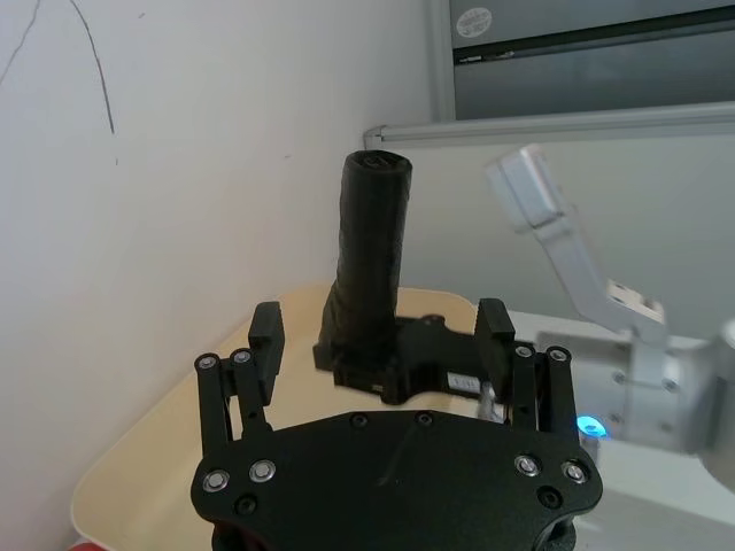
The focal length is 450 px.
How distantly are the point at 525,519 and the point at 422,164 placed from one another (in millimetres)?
660

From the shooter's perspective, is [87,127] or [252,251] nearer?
[87,127]

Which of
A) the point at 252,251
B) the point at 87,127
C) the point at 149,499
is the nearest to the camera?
the point at 87,127

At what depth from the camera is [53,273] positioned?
327 millimetres

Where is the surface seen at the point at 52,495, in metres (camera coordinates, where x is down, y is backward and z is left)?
(0.175, -0.359, 0.251)

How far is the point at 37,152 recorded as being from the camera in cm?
30.4

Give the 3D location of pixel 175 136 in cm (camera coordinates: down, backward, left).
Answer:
(-12.5, -39.7, 16.8)

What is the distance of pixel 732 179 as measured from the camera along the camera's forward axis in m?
0.56

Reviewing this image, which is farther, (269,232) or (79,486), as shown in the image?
(269,232)

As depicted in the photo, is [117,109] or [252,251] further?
[252,251]

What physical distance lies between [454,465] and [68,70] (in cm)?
36.0

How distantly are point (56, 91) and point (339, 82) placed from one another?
0.38 metres

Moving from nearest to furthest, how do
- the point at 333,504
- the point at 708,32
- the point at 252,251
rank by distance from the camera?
the point at 333,504 < the point at 252,251 < the point at 708,32

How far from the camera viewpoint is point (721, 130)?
21.12 inches

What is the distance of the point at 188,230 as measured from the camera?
429mm

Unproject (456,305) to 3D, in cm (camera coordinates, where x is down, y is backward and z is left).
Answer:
(3.2, -50.9, -10.2)

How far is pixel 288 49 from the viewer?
20.10 inches

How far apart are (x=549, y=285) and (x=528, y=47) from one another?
47.7 cm

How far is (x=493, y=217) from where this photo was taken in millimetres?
699

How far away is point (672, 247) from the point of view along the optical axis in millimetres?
617

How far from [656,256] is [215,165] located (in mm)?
592

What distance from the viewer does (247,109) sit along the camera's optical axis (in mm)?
469

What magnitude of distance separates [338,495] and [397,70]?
0.79m
